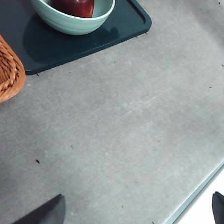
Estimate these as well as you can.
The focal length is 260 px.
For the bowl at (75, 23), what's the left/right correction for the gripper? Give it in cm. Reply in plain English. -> 8.4 cm to the left or so.
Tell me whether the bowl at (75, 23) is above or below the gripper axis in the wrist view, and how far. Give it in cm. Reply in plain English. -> Approximately 9.1 cm up.
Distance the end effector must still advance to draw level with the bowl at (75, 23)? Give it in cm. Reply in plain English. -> I'd say 26.7 cm.
